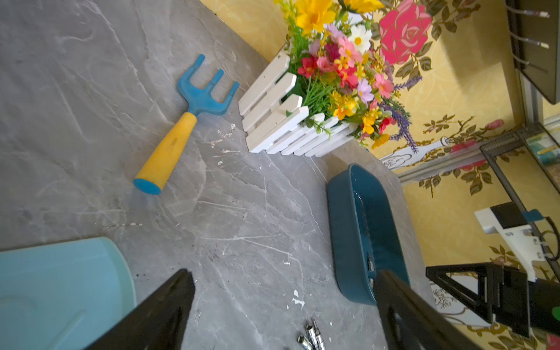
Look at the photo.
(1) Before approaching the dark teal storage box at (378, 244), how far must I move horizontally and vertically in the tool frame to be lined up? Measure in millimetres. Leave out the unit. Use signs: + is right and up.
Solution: 216, -248
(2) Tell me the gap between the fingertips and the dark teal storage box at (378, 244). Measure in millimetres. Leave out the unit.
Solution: 416
